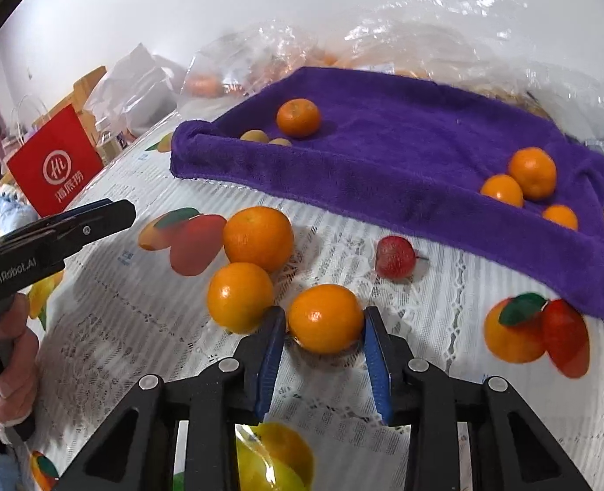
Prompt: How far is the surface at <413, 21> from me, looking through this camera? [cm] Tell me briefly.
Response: 25.5 cm, roughly.

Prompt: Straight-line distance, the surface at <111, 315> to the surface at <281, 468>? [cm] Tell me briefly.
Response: I'd say 14.2 cm.

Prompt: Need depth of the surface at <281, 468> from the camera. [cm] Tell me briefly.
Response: Depth: 8.6 cm.

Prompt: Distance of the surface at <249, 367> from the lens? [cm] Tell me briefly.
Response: Approximately 7.9 cm.

